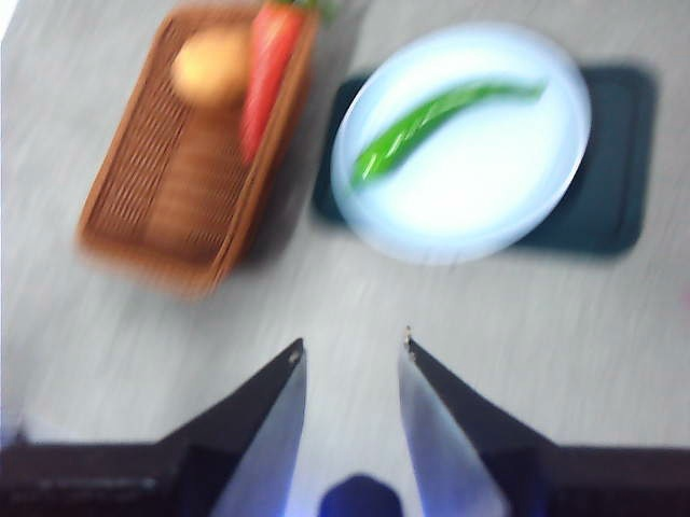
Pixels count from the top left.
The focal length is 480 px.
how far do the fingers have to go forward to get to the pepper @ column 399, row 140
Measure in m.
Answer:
0.302 metres along the approach axis.
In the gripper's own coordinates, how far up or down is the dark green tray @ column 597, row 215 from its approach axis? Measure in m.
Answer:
You'd move 0.028 metres down.
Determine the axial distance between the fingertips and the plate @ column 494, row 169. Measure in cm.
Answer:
Approx. 28.2 centimetres.
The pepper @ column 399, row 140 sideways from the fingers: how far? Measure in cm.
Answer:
3.7 centimetres right, more or less.
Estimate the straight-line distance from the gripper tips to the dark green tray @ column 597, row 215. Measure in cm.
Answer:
The dark green tray @ column 597, row 215 is 29.5 centimetres away.
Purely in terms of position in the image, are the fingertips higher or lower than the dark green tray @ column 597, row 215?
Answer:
The fingertips are lower in the image.
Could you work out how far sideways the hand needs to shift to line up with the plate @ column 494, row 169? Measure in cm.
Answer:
Maybe 11.2 centimetres right.
